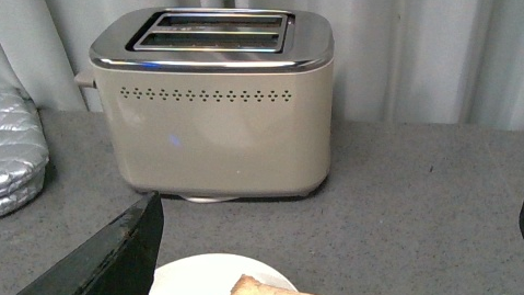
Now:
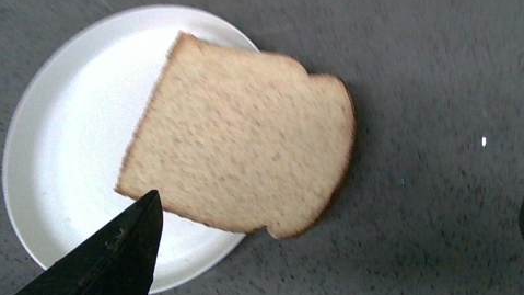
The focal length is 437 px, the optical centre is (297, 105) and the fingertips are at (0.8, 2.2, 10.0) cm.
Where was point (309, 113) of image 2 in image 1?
out of view
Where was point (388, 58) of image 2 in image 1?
out of view
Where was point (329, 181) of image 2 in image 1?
out of view
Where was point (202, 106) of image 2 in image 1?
out of view
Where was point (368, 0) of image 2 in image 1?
[376, 272]
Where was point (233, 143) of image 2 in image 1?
out of view
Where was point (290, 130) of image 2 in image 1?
out of view
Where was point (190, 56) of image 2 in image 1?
[249, 292]
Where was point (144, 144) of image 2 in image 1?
out of view
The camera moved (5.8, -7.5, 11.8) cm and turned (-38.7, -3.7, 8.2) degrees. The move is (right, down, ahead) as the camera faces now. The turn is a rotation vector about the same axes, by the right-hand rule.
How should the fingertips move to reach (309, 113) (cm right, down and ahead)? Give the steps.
In image 1: out of view, so can't triangulate
Depth ≈ 24.2 cm
Right of the camera = (x - centre x) * depth / focal length = (309 - 297) * 24.2 / 437 = 0.7 cm
Down from the camera = (y - centre y) * depth / focal length = (113 - 105) * 24.2 / 437 = 0.4 cm
From the fingertips = (right, down, depth) - fingertips = (0.7, 0.4, 24.2) - (0.8, 2.2, 10.0) = (-0.1, -1.8, 14.2) cm
Between the fingers? no
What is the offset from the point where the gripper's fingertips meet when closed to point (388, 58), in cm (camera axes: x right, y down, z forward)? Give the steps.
In image 1: out of view, so can't triangulate
Depth ≈ 28.6 cm
Right of the camera = (x - centre x) * depth / focal length = (388 - 297) * 28.6 / 437 = 6.0 cm
Down from the camera = (y - centre y) * depth / focal length = (58 - 105) * 28.6 / 437 = -3.1 cm
From the fingertips = (right, down, depth) - fingertips = (6.0, -3.1, 28.6) - (0.8, 2.2, 10.0) = (5.2, -5.3, 18.6) cm
Between the fingers? no
